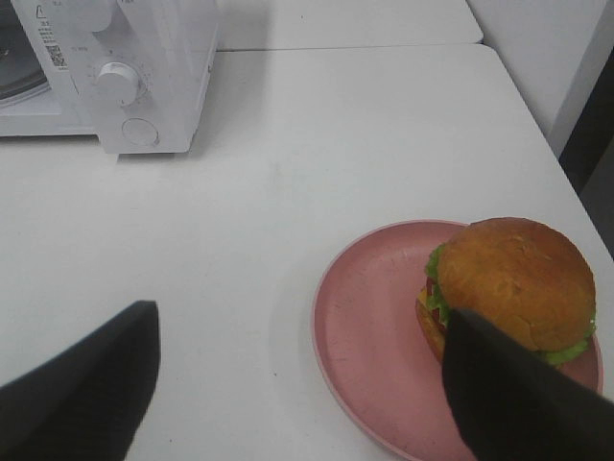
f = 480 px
How far sideways must you move the gripper to be aligned with the pink plate at (x=369, y=332)?
2 in right
Please report the distance between the lens and the pink plate at (x=369, y=332).
15 in
